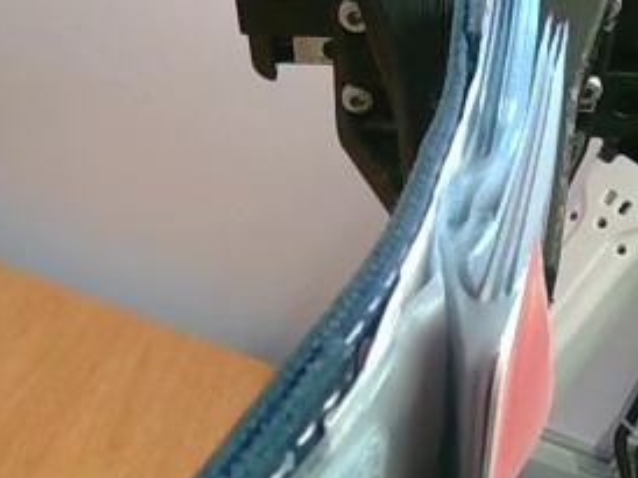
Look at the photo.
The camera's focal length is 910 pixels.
Is the spot at [364, 420] located more distant from the camera compared to the spot at [576, 441]?
No
the spot at [406, 455] vs the spot at [282, 269], which is further away
The spot at [282, 269]
Pick the farther one: the spot at [424, 327] or the spot at [199, 225].
The spot at [199, 225]
the camera and the spot at [634, 33] more than 0.4 m apart?
No
